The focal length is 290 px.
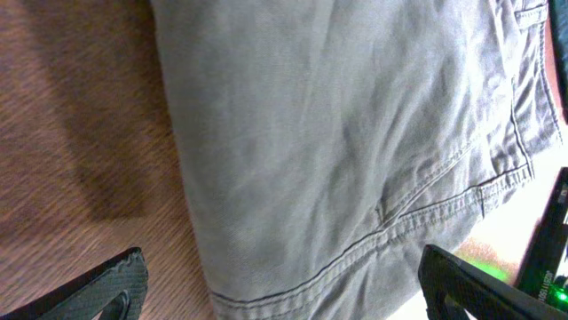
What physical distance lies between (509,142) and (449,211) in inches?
2.99

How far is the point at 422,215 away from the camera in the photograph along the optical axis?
16.2 cm

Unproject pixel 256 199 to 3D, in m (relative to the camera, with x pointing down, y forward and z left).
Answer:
(0.014, 0.103, 0.010)

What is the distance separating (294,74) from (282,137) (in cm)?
2.3

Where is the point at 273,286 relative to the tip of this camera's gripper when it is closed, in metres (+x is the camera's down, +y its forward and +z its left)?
(0.014, 0.014, 0.003)

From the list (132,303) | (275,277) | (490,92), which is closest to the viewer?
(132,303)

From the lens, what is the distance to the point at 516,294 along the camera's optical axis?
0.062m

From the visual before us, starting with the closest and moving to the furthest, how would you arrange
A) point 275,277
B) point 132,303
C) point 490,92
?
point 132,303
point 275,277
point 490,92

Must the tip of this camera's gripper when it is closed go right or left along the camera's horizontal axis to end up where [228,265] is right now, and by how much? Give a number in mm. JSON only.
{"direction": "left", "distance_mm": 19}

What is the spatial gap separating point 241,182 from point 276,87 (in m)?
0.035

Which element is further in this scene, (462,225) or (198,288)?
(462,225)

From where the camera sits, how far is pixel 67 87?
98mm

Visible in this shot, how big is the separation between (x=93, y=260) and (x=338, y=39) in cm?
12.5

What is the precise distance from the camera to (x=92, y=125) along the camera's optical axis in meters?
0.103

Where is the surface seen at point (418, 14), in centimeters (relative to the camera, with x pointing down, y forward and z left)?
(-6.8, 13.4, -6.3)

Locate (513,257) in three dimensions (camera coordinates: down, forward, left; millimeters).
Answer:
(115, 339, -272)

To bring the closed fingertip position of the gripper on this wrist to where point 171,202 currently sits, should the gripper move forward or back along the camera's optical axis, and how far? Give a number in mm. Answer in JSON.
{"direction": "forward", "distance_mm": 25}

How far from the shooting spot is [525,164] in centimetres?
20.4

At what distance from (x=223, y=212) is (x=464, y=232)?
0.160m

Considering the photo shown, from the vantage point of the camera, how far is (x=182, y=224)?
0.404 feet

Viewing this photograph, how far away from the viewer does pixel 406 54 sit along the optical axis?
13.4 cm

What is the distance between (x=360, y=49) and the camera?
4.71 inches

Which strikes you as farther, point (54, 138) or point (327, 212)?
point (327, 212)

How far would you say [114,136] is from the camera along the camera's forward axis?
0.351 ft

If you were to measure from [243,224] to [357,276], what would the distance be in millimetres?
73

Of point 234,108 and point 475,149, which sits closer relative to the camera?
point 234,108

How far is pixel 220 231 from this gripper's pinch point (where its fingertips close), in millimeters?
23
